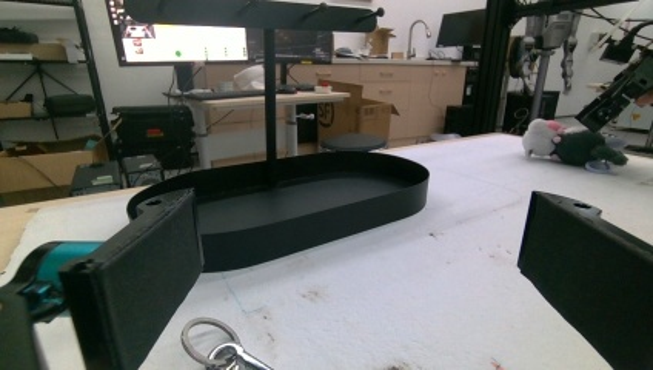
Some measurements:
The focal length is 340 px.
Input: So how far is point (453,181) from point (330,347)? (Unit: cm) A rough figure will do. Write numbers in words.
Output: thirty-one centimetres
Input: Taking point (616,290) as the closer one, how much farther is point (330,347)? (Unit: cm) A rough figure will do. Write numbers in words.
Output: eleven centimetres
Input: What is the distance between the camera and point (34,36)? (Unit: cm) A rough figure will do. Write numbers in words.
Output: two hundred twenty-two centimetres
